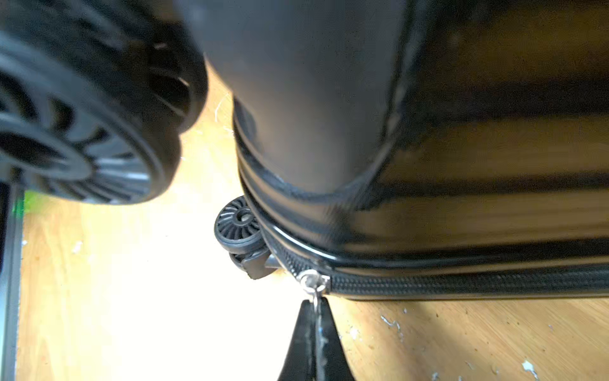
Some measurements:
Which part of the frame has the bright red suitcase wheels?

The wheels aren't red, they're black, and they show on the left side and near the middle of the frame.

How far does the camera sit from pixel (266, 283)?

Looks like 0.188 m.

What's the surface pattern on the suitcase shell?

It has parallel raised ridges running along a glossy dark shell.

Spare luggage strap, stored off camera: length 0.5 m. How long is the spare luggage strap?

The spare luggage strap is 0.5 m long.

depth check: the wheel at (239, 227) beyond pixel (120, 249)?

no

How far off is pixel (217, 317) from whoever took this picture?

Close to 0.179 m.

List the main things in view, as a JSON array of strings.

["suitcase", "suitcase wheels", "zipper", "zipper pull ring", "gripper tip", "floor"]

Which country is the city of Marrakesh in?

Marrakesh is in Morocco.

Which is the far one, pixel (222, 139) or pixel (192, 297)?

Pixel (222, 139).

